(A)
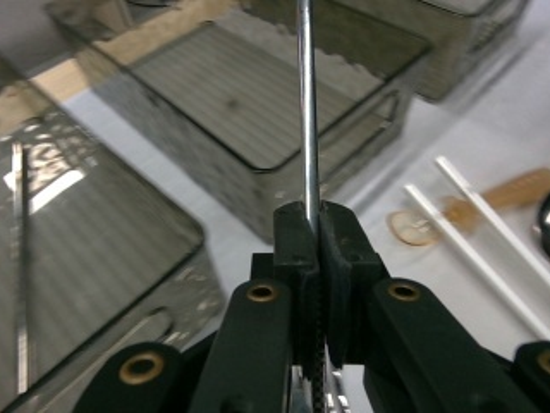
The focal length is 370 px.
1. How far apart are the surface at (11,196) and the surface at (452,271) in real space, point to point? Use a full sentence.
Taking depth into account, the surface at (11,196) and the surface at (452,271) are 31.6 cm apart.
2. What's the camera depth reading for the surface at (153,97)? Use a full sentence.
The camera is separated from the surface at (153,97) by 23.0 cm.
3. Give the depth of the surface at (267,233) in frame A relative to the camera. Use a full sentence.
The surface at (267,233) in frame A appears at a camera distance of 23.6 cm.
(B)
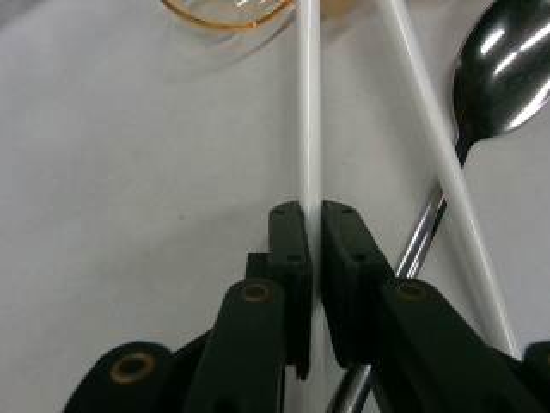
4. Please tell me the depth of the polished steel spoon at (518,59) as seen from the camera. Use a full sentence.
The camera is separated from the polished steel spoon at (518,59) by 11.1 cm.
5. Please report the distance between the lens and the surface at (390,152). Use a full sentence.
The surface at (390,152) sits 12.0 cm from the camera.
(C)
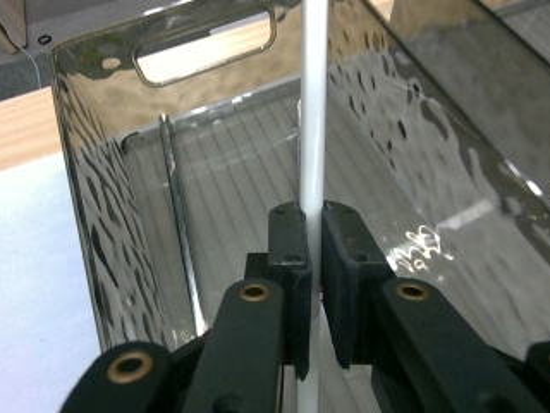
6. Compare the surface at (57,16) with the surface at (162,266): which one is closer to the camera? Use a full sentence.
In the comparison between the surface at (57,16) and the surface at (162,266), the closer to the camera is the surface at (162,266).
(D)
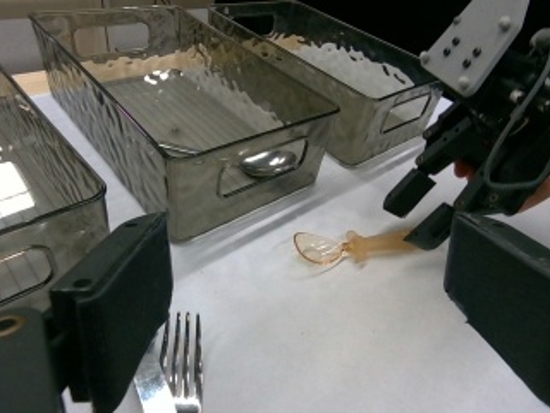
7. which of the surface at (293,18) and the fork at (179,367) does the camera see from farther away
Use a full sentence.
Looking at the surface at (293,18) and the fork at (179,367), the one further back is the surface at (293,18).
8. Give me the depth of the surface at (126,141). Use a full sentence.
From the lens, the surface at (126,141) is about 26.2 cm away.
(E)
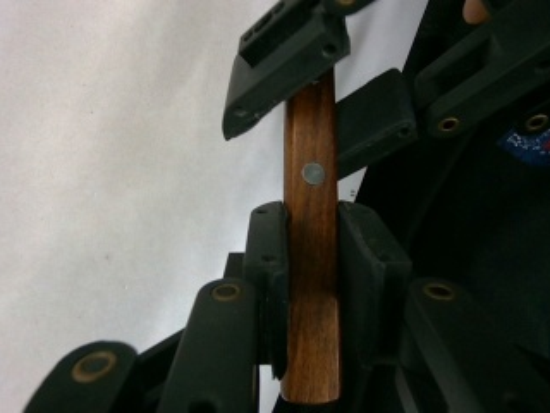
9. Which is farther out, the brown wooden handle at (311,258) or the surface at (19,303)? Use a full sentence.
Depth comparison of the brown wooden handle at (311,258) and the surface at (19,303): the farther is the surface at (19,303).
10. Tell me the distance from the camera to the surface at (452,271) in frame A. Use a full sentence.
The depth of the surface at (452,271) in frame A is 22.8 cm.
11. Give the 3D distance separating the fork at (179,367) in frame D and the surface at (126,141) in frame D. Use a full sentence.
The distance from the fork at (179,367) in frame D to the surface at (126,141) in frame D is 15.4 cm.
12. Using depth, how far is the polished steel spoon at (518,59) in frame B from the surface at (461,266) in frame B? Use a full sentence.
The actual distance between the polished steel spoon at (518,59) in frame B and the surface at (461,266) in frame B is close to 6.5 cm.
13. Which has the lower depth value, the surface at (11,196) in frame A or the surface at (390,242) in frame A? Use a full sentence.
Comparing the surface at (11,196) in frame A with the surface at (390,242) in frame A, the nearer to the camera is the surface at (390,242) in frame A.
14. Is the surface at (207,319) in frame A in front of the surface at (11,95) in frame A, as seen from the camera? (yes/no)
yes
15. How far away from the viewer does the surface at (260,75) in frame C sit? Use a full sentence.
Along the camera's viewing axis, the surface at (260,75) in frame C is 25.3 cm out.
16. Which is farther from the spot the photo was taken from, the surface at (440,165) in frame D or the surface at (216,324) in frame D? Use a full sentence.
Between the surface at (216,324) in frame D and the surface at (440,165) in frame D, the one that lies farther from the camera is the surface at (440,165) in frame D.
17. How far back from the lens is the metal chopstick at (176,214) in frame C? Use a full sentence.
From the lens, the metal chopstick at (176,214) in frame C is about 21.7 cm away.
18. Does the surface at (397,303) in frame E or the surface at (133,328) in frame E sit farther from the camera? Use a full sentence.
Comparing the surface at (397,303) in frame E with the surface at (133,328) in frame E, the object at greater depth is the surface at (133,328) in frame E.
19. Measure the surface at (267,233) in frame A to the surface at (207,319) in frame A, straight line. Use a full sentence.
The vector from the surface at (267,233) in frame A to the surface at (207,319) in frame A has a length of 6.3 cm.
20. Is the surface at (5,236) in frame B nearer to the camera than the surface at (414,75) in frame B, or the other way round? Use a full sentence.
Between the surface at (5,236) in frame B and the surface at (414,75) in frame B, the nearer to the camera turns out to be the surface at (5,236) in frame B.
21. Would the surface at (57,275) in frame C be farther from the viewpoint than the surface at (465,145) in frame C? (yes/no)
yes
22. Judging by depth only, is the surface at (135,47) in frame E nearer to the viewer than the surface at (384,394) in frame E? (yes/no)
yes
